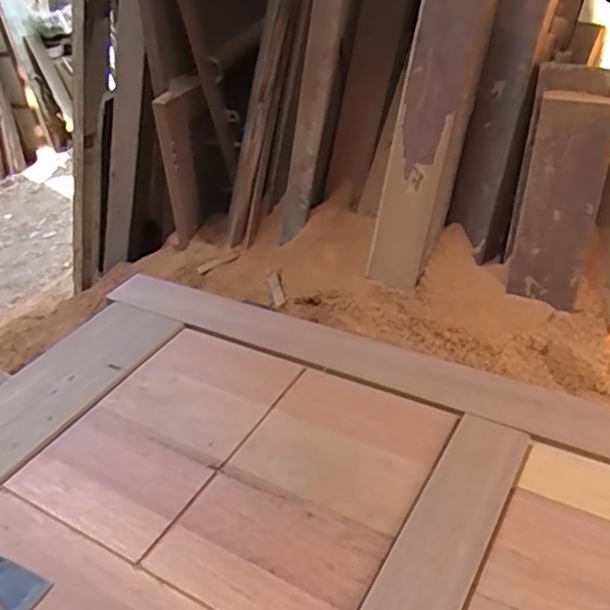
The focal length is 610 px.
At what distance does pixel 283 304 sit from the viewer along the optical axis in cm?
139.6

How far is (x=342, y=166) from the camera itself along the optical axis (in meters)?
1.44

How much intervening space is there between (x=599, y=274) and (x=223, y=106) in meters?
0.97

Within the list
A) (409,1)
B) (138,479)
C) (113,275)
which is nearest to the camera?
(138,479)

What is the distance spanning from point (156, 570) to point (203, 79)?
113.4cm

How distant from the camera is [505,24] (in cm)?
103.8

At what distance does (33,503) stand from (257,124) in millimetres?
963

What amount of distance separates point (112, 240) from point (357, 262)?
99.1cm

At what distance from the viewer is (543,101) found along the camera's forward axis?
1030 millimetres

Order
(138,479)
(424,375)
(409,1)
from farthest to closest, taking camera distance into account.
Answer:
(409,1)
(424,375)
(138,479)

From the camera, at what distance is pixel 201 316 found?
1264 millimetres

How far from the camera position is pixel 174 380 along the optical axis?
111.5 centimetres

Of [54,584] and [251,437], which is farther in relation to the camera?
[251,437]

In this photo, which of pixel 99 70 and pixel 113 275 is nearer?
pixel 113 275

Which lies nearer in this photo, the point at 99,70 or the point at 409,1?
the point at 409,1

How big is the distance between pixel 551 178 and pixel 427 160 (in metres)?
0.23

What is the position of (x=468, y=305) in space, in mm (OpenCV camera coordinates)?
(315, 0, 1165)

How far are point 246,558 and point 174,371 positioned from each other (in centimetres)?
42.0

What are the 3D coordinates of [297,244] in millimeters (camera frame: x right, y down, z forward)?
(-18, -147, 1485)

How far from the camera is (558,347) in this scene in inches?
43.29

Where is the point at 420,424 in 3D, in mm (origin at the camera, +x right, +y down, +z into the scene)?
(182, 190, 959)

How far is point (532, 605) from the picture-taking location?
0.72 m

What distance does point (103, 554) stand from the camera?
0.83 meters
